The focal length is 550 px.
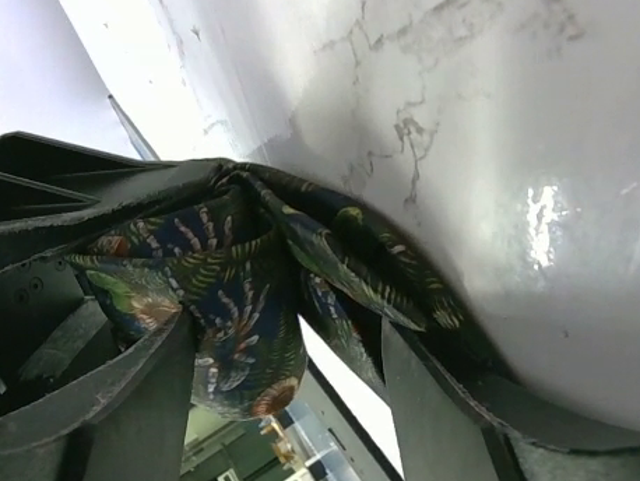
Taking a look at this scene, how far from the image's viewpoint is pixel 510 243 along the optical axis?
3.33 inches

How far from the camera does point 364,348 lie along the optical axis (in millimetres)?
142

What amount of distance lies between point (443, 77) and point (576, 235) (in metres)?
0.028

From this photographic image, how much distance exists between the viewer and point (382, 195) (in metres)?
0.117

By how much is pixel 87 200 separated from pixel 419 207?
0.347 feet

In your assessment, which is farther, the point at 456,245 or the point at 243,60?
the point at 243,60

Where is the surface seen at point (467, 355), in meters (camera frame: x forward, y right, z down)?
(0.109, 0.029, 0.023)

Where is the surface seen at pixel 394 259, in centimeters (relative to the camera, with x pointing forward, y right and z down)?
(11.8, 1.6, 0.4)

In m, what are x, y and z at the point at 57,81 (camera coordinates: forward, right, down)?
(0.714, -0.350, -0.212)

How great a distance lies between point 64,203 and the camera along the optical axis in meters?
0.163

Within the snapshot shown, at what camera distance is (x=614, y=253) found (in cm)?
6.6

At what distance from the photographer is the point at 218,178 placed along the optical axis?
0.545ft

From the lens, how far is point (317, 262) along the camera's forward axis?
0.459 ft

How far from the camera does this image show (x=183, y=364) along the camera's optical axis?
12.9cm

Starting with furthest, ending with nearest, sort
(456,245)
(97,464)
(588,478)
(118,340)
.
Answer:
(118,340), (456,245), (97,464), (588,478)

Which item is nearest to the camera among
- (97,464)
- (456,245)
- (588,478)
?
(588,478)

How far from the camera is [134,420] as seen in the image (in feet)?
0.299

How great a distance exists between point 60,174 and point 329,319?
10.4 cm

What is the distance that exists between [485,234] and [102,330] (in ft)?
0.490

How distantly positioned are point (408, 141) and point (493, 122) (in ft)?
0.077

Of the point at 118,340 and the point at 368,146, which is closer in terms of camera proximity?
the point at 368,146

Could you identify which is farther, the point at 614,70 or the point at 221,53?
the point at 221,53
